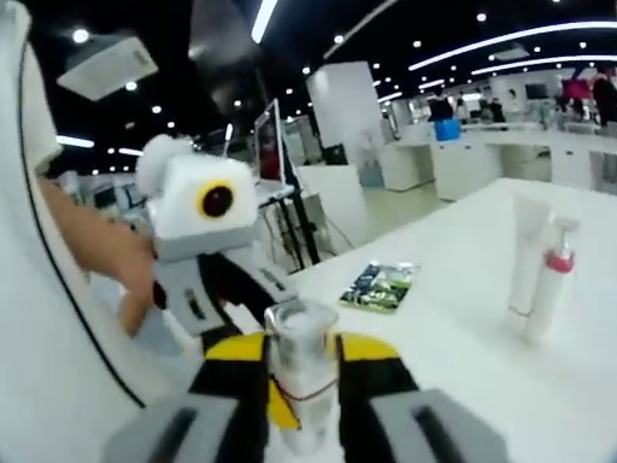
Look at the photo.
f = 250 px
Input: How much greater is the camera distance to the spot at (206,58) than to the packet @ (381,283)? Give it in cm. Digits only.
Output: 21
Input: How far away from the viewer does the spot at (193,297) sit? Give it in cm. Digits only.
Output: 14
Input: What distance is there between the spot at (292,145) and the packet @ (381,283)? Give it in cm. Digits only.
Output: 510
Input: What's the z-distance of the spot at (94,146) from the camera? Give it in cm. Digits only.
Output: 360
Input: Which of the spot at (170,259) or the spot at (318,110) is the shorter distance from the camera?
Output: spot at (170,259)
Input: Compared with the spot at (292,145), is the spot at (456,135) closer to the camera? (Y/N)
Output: Y.
